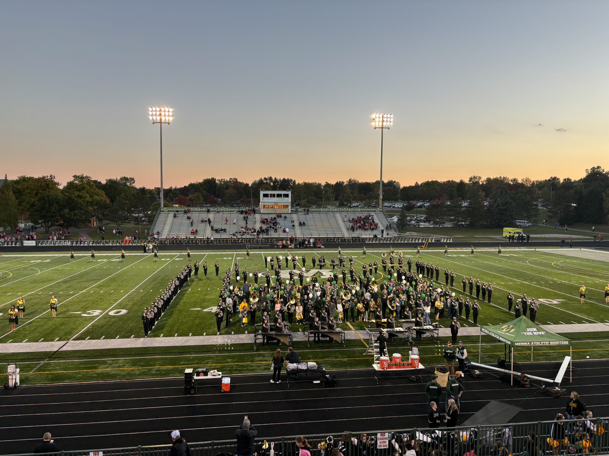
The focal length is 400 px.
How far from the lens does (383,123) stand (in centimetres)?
6550

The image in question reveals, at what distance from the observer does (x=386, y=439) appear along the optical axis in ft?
25.8

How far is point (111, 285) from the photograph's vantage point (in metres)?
27.7

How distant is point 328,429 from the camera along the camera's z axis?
9719mm

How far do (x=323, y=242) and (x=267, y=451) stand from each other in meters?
46.8

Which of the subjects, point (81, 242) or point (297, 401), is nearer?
point (297, 401)

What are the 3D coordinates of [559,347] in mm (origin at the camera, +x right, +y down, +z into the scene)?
(10255, 4819, 15930)

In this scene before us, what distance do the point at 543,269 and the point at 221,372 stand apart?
32617 mm

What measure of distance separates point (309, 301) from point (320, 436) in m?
10.7

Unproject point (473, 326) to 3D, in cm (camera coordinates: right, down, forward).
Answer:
(804, 470, 1878)

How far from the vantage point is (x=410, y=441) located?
25.4 feet

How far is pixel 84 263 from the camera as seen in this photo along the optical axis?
123 ft

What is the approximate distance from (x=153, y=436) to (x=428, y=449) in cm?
634

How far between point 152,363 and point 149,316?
134 inches

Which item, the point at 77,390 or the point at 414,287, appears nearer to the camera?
the point at 77,390

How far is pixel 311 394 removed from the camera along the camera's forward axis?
11828 millimetres

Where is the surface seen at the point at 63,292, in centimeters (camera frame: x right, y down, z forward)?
(-1534, 415, 2525)

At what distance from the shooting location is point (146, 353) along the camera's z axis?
1509cm

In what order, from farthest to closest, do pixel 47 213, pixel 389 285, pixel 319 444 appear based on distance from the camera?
pixel 47 213 > pixel 389 285 > pixel 319 444

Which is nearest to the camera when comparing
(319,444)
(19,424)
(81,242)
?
(319,444)

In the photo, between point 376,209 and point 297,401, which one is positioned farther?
point 376,209

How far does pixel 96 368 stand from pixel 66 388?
5.12 feet

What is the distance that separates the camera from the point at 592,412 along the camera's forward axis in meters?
10.6
